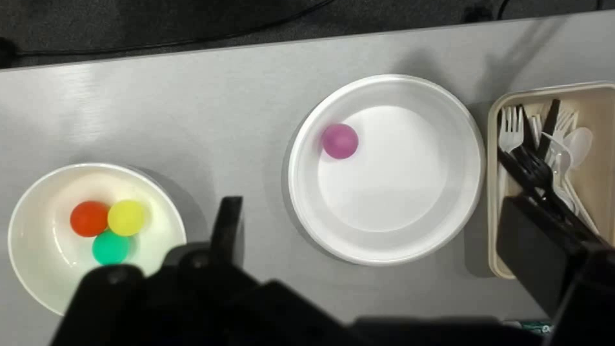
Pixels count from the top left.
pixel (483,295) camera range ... 25.1 inches
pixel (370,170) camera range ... 22.2 inches
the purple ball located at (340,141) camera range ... 20.3 inches
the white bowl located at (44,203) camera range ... 19.2 inches
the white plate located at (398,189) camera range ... 22.7 inches
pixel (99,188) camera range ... 20.2 inches
